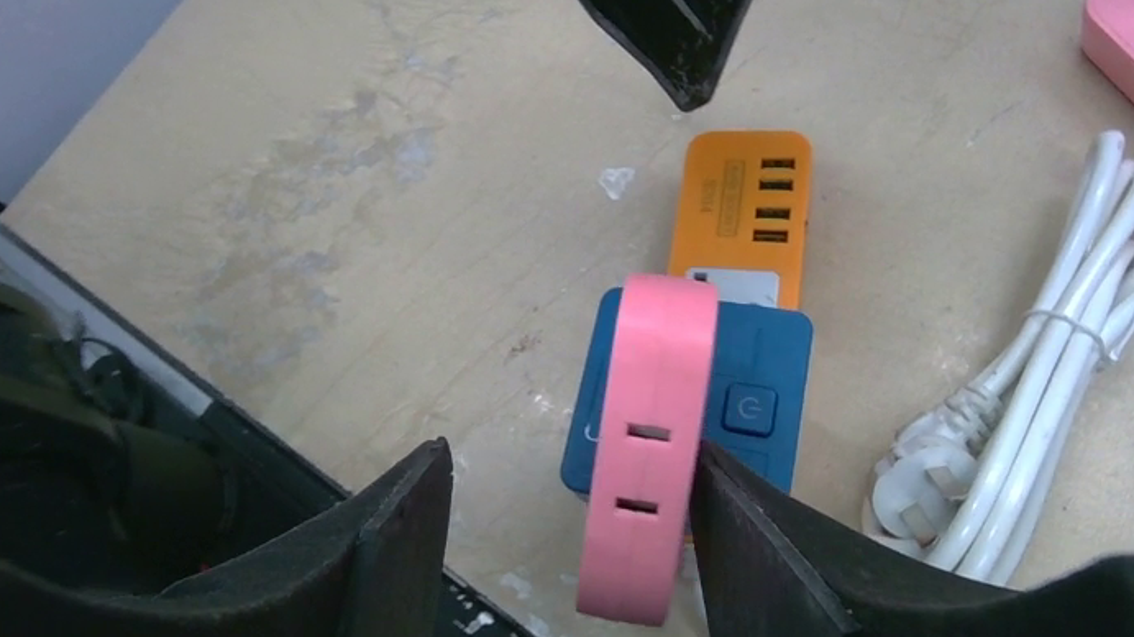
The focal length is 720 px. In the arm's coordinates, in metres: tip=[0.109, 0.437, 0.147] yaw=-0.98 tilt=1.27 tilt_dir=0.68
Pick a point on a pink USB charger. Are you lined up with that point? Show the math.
Pink USB charger: pixel (665, 327)
Spot straight below the gripper: (669, 560)
Offset right in the image ~ 0.026 m
Offset up in the image ~ 0.013 m
Image right, in the arm's axes = (cos(yaw), sin(yaw)) = (cos(-0.98), sin(-0.98)) = (0.557, -0.830)
Image up, in the arm's axes = (-sin(yaw), cos(yaw)) = (0.830, 0.557)
Move = offset right * image right + offset up * image up = 0.026 * (0.557, -0.830) + 0.013 * (0.830, 0.557) = (0.025, -0.014) m
New position = tip + move = (0.109, 0.437) + (0.025, -0.014) = (0.134, 0.423) m
Distance to move = sqrt(0.025**2 + (-0.014)**2) = 0.029 m
Lined up (within 0.02 m)? 0.029 >= 0.02, so no
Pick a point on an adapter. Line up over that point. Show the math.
Adapter: pixel (747, 174)
Spot straight below the gripper: (669, 560)
Offset right in the image ~ 0.044 m
Offset up in the image ~ 0.137 m
Image right, in the arm's axes = (cos(yaw), sin(yaw)) = (cos(-0.98), sin(-0.98)) = (0.557, -0.830)
Image up, in the arm's axes = (-sin(yaw), cos(yaw)) = (0.830, 0.557)
Move = offset right * image right + offset up * image up = 0.044 * (0.557, -0.830) + 0.137 * (0.830, 0.557) = (0.138, 0.040) m
New position = tip + move = (0.109, 0.437) + (0.138, 0.040) = (0.247, 0.477) m
Distance to move = sqrt(0.138**2 + 0.040**2) = 0.144 m
Lined up already (within 0.02 m)? 0.144 >= 0.02, so no
